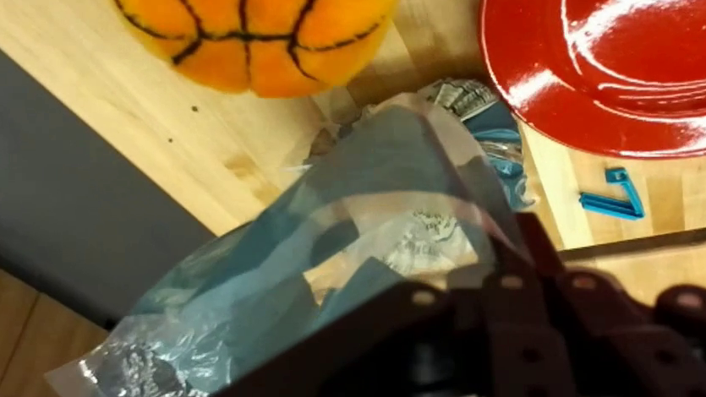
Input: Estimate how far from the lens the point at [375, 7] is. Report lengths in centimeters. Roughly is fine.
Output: 27cm
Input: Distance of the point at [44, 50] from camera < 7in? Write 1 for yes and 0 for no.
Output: 0
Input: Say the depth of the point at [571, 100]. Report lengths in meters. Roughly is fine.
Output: 0.40m
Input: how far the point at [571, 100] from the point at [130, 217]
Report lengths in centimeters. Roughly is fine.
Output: 248cm
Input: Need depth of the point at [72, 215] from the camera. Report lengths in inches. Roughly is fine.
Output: 105in
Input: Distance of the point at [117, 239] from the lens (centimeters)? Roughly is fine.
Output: 279cm
